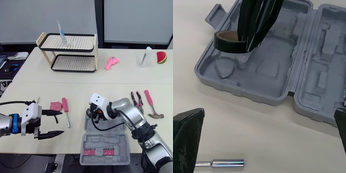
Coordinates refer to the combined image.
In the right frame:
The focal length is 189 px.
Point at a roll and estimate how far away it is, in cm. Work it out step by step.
Position in the image: (226, 42)
Edge pixels: (214, 40), (246, 42)
Size in the image = sqrt((246 - 214)^2 + (42 - 40)^2) = 32 px
True size ≈ 3.2 cm
Depth = focal length * true size / size in the image = 189 * 3.2 / 32 = 18.9 cm
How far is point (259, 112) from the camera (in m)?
0.226
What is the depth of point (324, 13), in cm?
29.6
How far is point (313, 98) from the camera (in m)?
0.229
